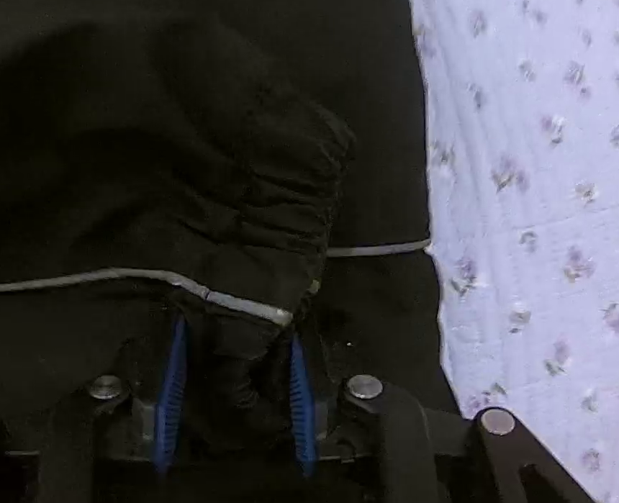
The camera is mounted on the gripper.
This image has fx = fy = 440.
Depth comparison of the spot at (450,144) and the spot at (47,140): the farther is the spot at (450,144).
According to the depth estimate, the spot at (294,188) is 4.2 in from the camera.
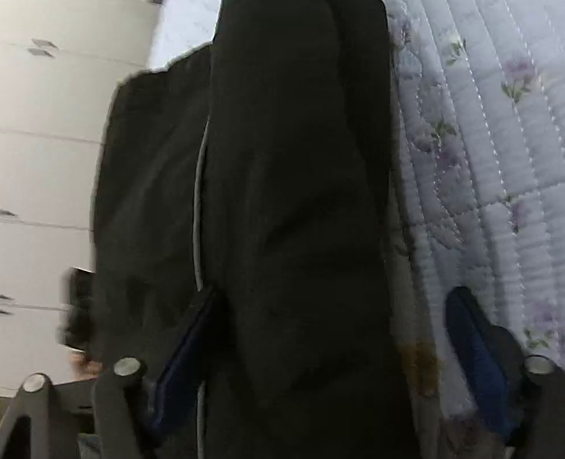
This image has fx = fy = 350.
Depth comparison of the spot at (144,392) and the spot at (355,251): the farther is the spot at (355,251).
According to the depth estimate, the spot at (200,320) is 4.0 in from the camera.
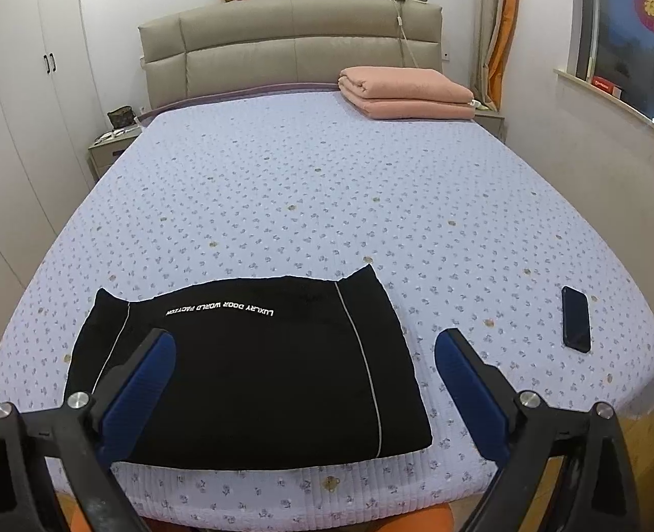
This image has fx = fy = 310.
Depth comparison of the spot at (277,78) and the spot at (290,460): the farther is the spot at (277,78).
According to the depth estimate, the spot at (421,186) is 30.6 in from the camera.
